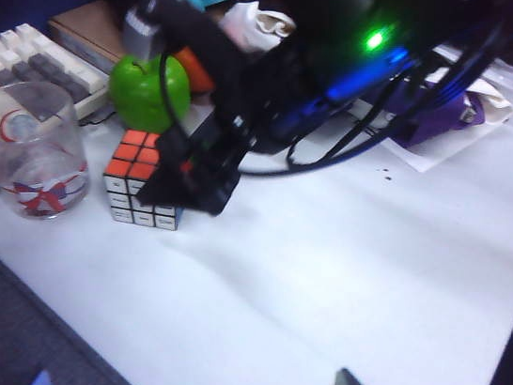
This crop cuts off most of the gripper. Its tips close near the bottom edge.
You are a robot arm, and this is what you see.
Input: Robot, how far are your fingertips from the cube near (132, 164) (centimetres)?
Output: The gap is 26.4 cm.
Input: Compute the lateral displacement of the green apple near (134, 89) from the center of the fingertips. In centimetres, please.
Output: Around 8.7 cm to the left.
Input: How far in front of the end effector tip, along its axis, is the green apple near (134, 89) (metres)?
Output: Still 0.344 m.
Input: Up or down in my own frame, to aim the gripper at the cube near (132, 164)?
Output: Move the gripper down.
